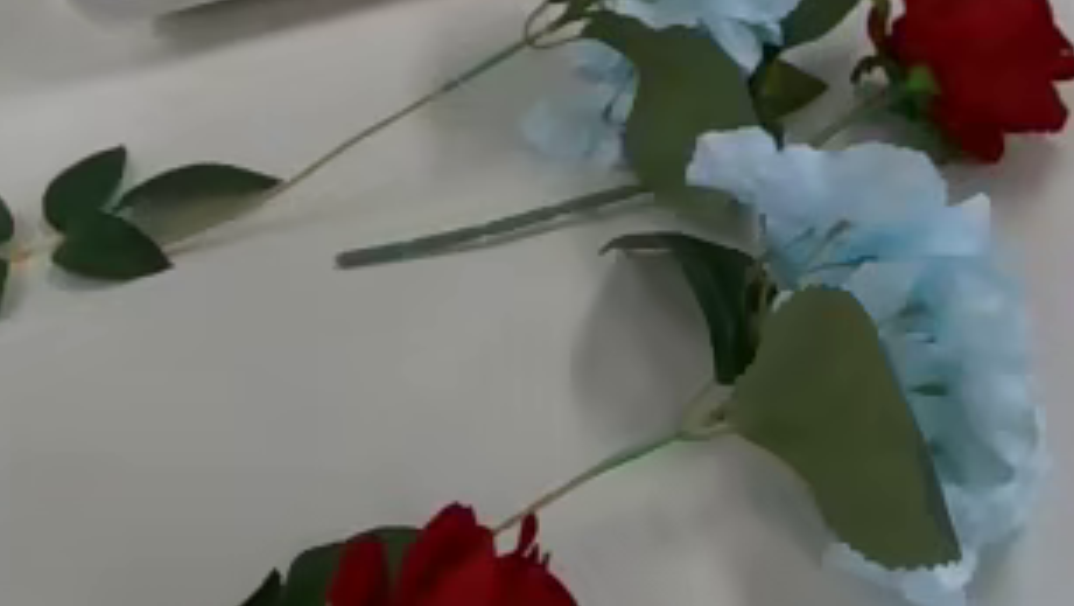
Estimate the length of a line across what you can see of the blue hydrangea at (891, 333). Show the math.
Real size: about 13.8 cm
Edge pixels: (825, 151), (975, 562)
Size in pixels = sqrt((975 - 825)^2 + (562 - 151)^2) = 438 px
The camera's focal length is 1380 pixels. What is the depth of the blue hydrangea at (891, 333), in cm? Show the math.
Depth = focal length * real size / size in pixels = 1380 * 13.8 / 438 = 43.5 cm
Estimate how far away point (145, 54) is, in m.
0.727
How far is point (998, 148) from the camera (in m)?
0.553
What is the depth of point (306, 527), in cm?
49.5
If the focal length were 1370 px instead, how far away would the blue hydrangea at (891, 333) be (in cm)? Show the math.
Depth = focal length * real size / size in pixels = 1370 * 13.8 / 438 = 43.2 cm
